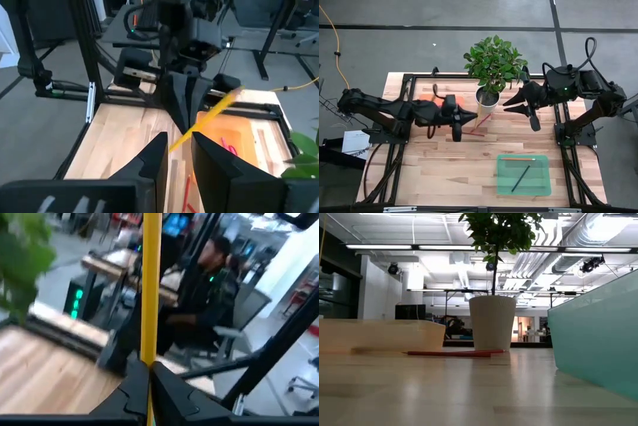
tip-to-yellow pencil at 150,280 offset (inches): left: 0 / up: 2 / forward: 0
